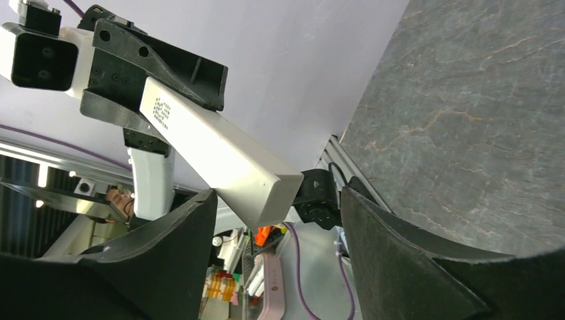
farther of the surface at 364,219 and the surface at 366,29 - The surface at 366,29
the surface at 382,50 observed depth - 0.670 meters
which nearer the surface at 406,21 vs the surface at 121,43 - The surface at 121,43
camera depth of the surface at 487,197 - 0.329 meters
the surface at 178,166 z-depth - 0.768 meters
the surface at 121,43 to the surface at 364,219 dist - 0.215 meters
